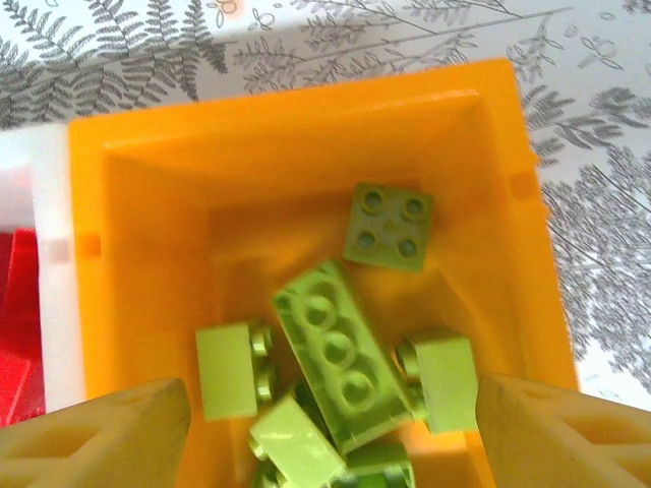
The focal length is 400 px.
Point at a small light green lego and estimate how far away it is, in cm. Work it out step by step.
Position in the image: (390, 224)
Endpoints: (349, 220), (428, 233)
Span in pixels = √((428 − 349)² + (233 − 220)²) = 80 px
Physical span ≈ 3.1 cm
Distance from the camera = focal length × physical span ÷ span in pixels = 400 × 3.1 ÷ 80 = 15.5 cm
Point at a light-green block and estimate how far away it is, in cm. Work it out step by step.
Position in the image: (286, 437)
Endpoints: (273, 464), (319, 430)
Span in pixels = √((319 − 273)² + (464 − 430)²) = 57 px
Physical span ≈ 2.0 cm
Distance from the camera = focal length × physical span ÷ span in pixels = 400 × 2.0 ÷ 57 = 14.0 cm
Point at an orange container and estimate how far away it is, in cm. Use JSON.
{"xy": [206, 202], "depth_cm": 15.9}
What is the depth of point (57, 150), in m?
0.104
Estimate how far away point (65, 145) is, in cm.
10.4
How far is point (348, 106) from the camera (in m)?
0.103
